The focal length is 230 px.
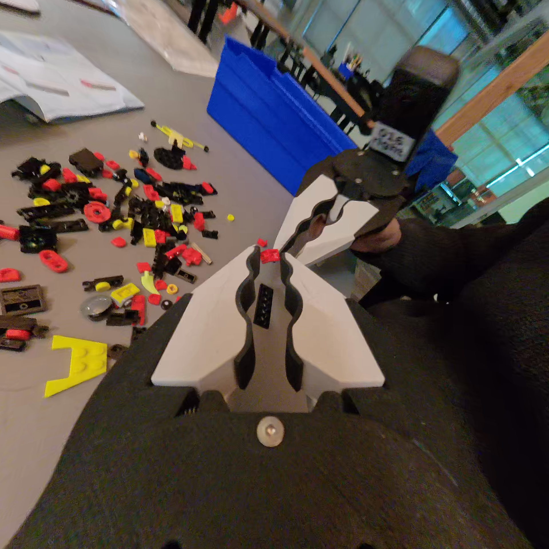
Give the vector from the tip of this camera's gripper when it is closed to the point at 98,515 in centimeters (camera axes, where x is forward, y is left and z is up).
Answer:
(-11.3, 3.0, -5.6)

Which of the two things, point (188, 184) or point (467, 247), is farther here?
point (467, 247)

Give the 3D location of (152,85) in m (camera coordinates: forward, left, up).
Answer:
(0.336, 0.178, 0.276)

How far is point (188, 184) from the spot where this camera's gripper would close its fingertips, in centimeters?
16.1

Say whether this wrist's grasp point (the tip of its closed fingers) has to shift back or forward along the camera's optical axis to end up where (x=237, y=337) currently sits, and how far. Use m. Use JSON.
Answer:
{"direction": "back", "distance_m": 0.076}

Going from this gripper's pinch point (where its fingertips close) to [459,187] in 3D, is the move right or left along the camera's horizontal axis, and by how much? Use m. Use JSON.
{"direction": "right", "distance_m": 3.699}

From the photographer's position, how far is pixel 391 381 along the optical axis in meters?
0.064

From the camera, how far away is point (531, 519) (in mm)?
122

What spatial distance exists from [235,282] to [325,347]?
0.162 feet

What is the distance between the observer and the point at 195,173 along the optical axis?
28.5 centimetres

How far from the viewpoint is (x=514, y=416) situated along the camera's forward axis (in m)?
0.149

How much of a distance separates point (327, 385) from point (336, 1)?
7.355 meters

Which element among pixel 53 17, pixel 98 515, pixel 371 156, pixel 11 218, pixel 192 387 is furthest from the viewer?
pixel 53 17

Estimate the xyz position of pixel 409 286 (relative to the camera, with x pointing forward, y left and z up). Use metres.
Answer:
(0.378, -0.221, -0.019)

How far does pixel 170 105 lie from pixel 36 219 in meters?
0.279

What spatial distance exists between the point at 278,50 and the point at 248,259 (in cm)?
517.3

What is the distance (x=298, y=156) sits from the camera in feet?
1.222

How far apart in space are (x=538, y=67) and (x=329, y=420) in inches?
123.11

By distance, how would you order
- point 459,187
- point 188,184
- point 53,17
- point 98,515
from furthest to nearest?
point 459,187 > point 53,17 > point 188,184 > point 98,515

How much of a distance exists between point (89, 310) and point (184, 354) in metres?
0.109

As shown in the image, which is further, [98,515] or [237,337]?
[237,337]

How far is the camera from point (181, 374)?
0.065 m

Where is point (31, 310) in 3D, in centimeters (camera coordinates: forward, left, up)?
(12.6, 13.3, -1.9)

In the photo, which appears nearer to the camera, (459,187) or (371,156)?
(371,156)

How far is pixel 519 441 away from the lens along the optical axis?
0.462 feet

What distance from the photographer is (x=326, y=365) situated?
0.068 metres

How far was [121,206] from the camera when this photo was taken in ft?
0.650
